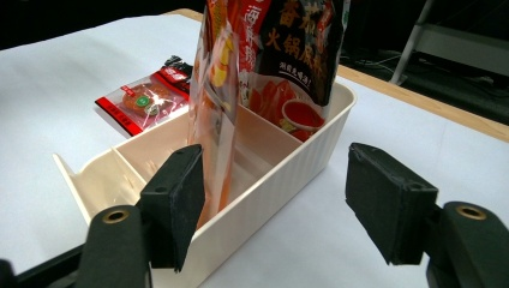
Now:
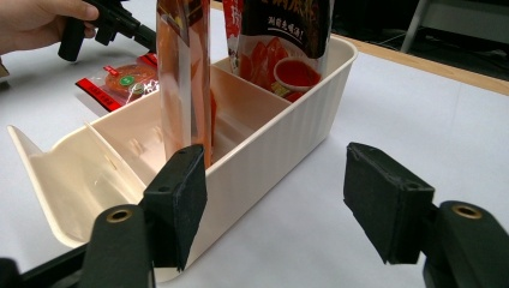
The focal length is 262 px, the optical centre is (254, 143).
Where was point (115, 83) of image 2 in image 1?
[132, 103]
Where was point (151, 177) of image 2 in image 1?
hidden
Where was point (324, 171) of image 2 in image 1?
[322, 198]
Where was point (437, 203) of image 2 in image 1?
hidden
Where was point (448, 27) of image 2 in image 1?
[440, 53]
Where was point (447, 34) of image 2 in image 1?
[439, 58]
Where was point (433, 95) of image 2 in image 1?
[422, 130]
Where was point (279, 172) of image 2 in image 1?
[283, 199]
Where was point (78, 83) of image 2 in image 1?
[97, 101]
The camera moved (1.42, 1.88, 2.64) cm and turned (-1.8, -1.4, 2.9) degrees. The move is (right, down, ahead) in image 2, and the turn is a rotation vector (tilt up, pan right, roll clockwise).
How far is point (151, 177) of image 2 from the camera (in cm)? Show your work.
Same point in image 1: hidden, so can't triangulate
Estimated depth ≈ 24.1 cm
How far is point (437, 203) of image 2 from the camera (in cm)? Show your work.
Same point in image 1: hidden, so can't triangulate
Estimated depth ≈ 21.5 cm
